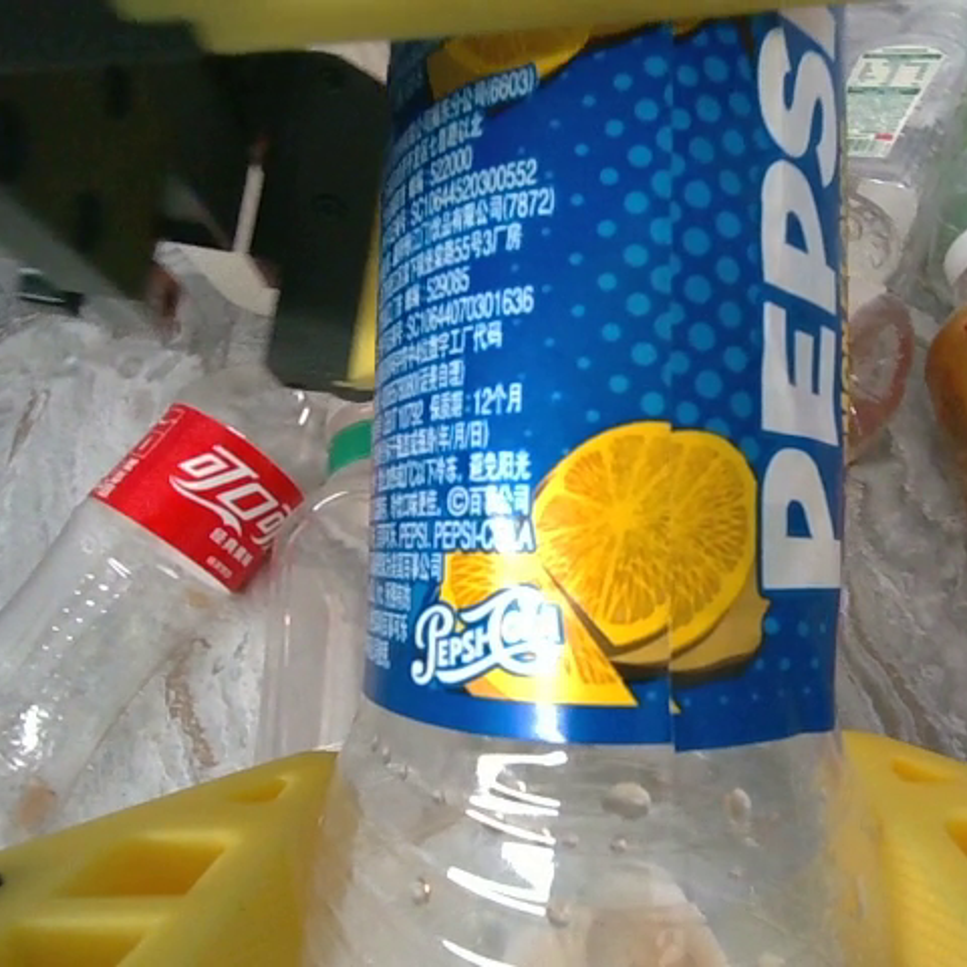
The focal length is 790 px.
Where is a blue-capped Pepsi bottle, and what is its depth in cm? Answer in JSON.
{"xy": [593, 776], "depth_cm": 6.6}
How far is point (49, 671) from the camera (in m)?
0.30
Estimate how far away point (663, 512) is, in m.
0.07
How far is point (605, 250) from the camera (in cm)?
6.6
